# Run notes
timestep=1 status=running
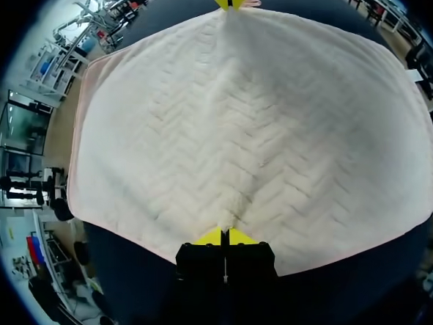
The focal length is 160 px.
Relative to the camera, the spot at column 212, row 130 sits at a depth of 15.1 cm.
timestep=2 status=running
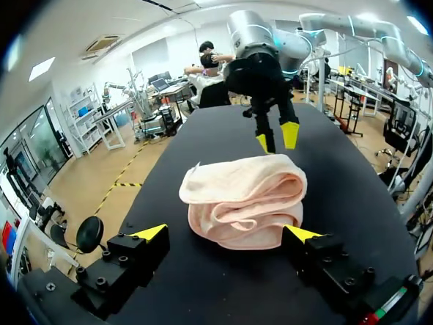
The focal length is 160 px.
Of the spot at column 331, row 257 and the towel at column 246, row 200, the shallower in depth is the spot at column 331, row 257.
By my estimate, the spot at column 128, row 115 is 315.8 cm from the camera.
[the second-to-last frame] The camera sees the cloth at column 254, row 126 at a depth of 14.1 cm.
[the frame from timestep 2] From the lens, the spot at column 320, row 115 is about 60.1 cm away.
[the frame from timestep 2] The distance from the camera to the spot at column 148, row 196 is 37.2 cm.
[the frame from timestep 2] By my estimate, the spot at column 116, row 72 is 322.3 cm from the camera.
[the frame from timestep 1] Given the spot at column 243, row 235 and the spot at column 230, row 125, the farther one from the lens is the spot at column 230, row 125.
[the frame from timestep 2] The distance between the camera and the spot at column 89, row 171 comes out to 215.2 cm.
